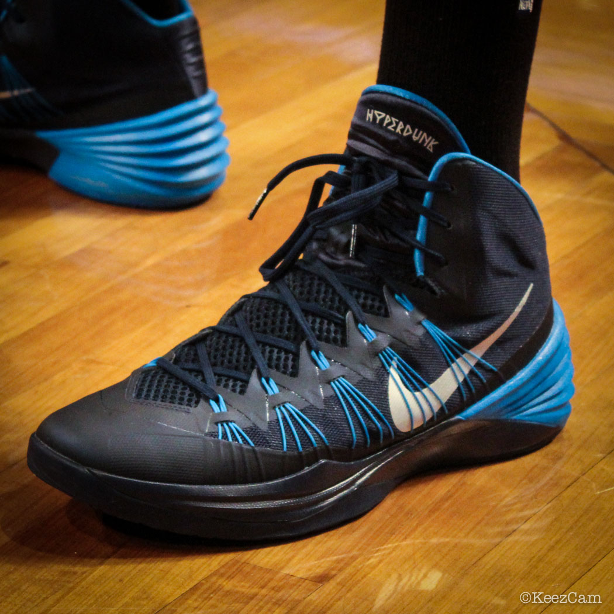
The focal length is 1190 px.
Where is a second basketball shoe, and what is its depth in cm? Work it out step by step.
Location: (341, 351)
Opposite edges: (109, 513), (537, 214)
Apparent span = sqrt((537 - 109)^2 + (513 - 214)^2) = 522 px
Actual span: about 30.6 cm
Distance = focal length * actual span / apparent span = 1190 * 30.6 / 522 = 69.8 cm
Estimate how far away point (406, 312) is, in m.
0.704
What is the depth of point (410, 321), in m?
0.704
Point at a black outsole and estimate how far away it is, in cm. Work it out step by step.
Location: (293, 492)
Opposite edges: (35, 473), (554, 437)
Apparent span = sqrt((554 - 35)^2 + (473 - 437)^2) = 520 px
Actual span: about 29.8 cm
Distance = focal length * actual span / apparent span = 1190 * 29.8 / 520 = 68.2 cm
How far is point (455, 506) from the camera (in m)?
0.716
